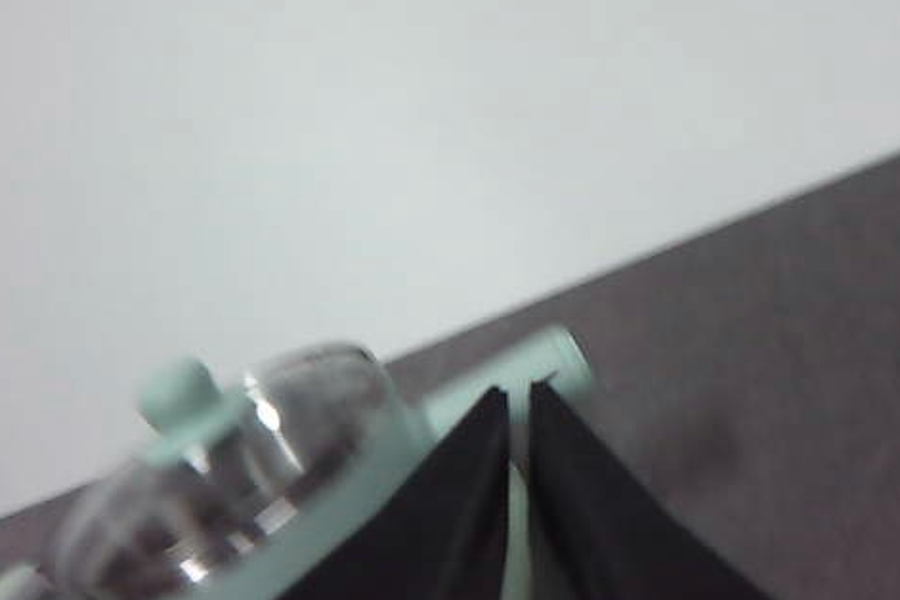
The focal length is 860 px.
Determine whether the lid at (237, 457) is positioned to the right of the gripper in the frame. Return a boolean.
False
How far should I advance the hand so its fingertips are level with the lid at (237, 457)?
About 8.0in along the axis.
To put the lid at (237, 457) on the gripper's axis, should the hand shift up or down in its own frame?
Go down.
